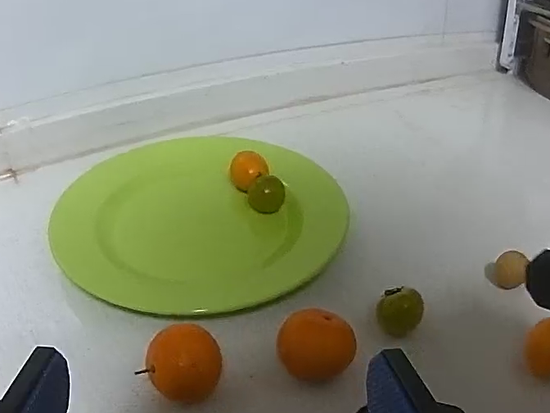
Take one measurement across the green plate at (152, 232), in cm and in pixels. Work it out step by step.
Actual span ≈ 21.2 cm
Opposite edges: (49, 226), (347, 226)
Span in pixels = 347 − 49 = 298 px
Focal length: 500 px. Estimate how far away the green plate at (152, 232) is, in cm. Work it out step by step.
Depth = focal length × actual span ÷ span in pixels = 500 × 21.2 ÷ 298 = 35.6 cm
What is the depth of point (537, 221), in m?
0.365
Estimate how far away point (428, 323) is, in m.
0.285
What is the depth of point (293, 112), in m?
0.546
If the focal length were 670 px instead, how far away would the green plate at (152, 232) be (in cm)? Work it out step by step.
Depth = focal length × actual span ÷ span in pixels = 670 × 21.2 ÷ 298 = 47.7 cm
